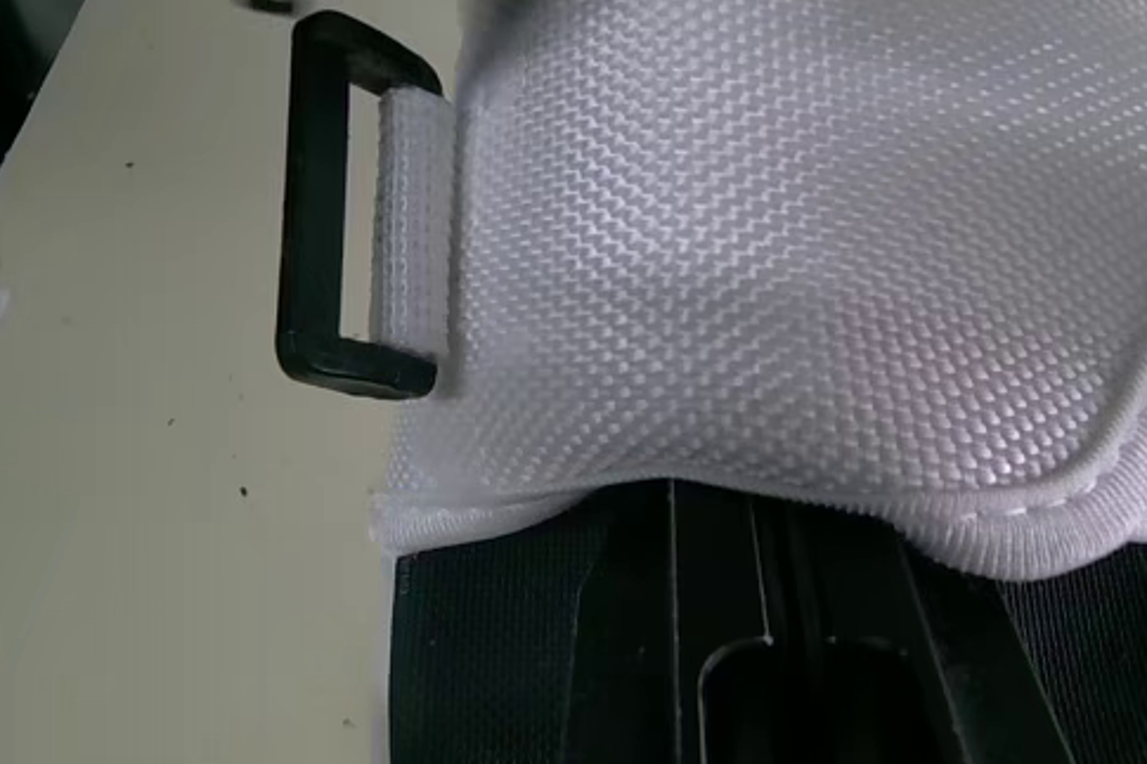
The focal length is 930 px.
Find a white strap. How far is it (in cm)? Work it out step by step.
Location: (417, 121)
Edges: (409, 350), (417, 90)
Size in pixels = √((417 - 409)² + (350 - 90)²) = 260 px
Real size ≈ 2.5 cm
Distance = focal length × real size / size in pixels = 930 × 2.5 / 260 = 8.9 cm
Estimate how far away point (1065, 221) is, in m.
0.080
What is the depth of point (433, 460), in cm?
8.5
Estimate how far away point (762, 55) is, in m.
0.081
